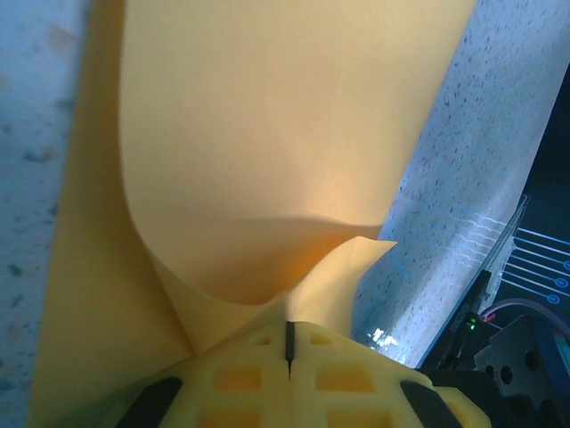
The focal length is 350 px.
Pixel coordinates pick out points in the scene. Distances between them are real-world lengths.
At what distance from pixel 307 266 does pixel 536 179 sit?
22.87 inches

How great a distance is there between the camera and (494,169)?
10.17 inches

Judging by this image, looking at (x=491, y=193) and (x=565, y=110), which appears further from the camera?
(x=565, y=110)

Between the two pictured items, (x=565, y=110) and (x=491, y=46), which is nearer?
(x=491, y=46)

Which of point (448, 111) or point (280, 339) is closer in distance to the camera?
point (280, 339)

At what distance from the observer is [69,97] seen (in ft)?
0.13

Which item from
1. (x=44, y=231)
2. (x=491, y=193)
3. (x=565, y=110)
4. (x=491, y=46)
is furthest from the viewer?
(x=565, y=110)

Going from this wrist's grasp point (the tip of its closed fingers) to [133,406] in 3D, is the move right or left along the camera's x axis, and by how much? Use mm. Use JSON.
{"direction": "left", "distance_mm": 26}

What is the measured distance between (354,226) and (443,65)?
2.61 inches

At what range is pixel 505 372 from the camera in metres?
0.14

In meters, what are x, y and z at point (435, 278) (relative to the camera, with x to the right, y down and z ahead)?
(0.098, 0.042, 0.224)

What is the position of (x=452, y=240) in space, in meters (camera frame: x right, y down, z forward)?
(0.111, 0.018, 0.229)

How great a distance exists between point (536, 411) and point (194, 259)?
0.12 metres

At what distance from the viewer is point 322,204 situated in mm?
91

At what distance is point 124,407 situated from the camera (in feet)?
0.21

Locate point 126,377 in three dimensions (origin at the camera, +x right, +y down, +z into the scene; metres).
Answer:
(-0.028, 0.029, 0.061)

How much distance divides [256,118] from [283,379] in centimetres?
4.8

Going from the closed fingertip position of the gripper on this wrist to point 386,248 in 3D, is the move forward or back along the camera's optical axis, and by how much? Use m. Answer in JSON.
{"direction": "forward", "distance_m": 0.035}

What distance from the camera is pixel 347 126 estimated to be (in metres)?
0.09

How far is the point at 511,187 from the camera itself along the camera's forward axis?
368 mm

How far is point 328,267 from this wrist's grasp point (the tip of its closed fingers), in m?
0.02

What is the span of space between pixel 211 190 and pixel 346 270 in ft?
0.20

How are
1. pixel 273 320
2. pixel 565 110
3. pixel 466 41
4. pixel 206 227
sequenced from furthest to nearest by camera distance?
1. pixel 565 110
2. pixel 466 41
3. pixel 273 320
4. pixel 206 227

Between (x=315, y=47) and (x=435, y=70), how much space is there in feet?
0.22

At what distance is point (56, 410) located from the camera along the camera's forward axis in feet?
0.17

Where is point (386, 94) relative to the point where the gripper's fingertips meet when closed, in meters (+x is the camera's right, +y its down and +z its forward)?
(0.027, -0.068, 0.003)

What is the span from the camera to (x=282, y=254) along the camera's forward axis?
0.08 m
